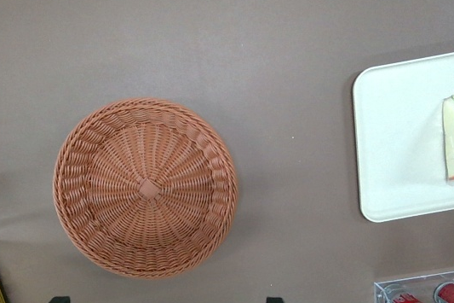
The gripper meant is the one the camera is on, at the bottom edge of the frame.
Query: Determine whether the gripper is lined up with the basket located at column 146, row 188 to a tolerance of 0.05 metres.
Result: no
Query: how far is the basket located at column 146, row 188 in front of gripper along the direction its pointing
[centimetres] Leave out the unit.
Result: 40.8
